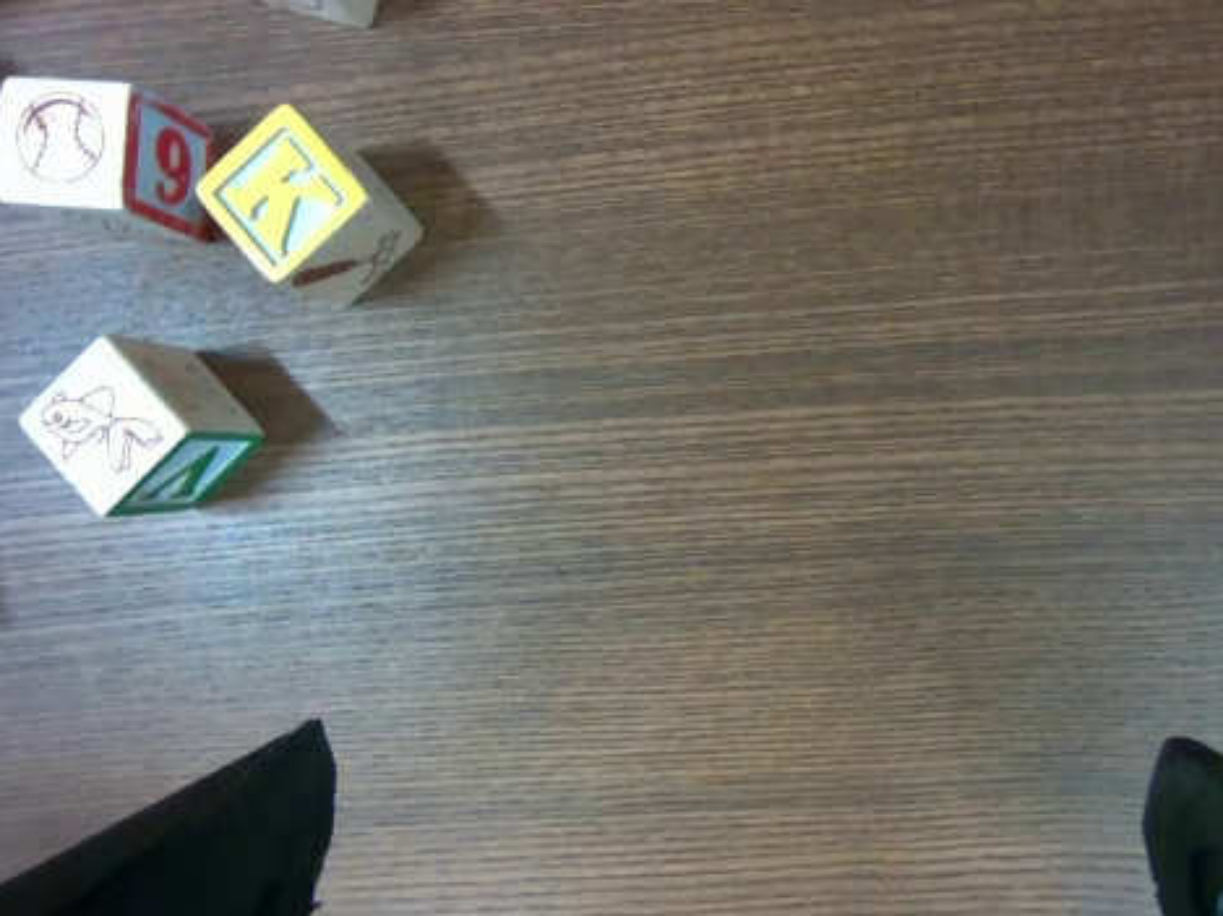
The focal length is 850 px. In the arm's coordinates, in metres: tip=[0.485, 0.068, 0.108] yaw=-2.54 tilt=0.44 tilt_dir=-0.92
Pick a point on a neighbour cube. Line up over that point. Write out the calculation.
Neighbour cube: pixel (103, 152)
Where the gripper would land: (751, 613)
Offset right in the image ≈ -0.148 m
Offset up in the image ≈ 0.106 m
Image right, in the arm's axes = (cos(yaw), sin(yaw)) = (cos(-2.54), sin(-2.54)) = (-0.824, -0.566)
Image up, in the arm's axes = (-sin(yaw), cos(yaw)) = (0.566, -0.824)
Move = offset right · image right + offset up · image up = -0.148 · (-0.824, -0.566) + 0.106 · (0.566, -0.824) = (0.182, -0.004) m
Target = tip + move = (0.485, 0.068) + (0.182, -0.004) = (0.667, 0.064) m
Distance to move = √(0.182² + (-0.004)²) = 0.182 m
Lined up already (within 0.02 m)? 0.182 ≥ 0.02, so no
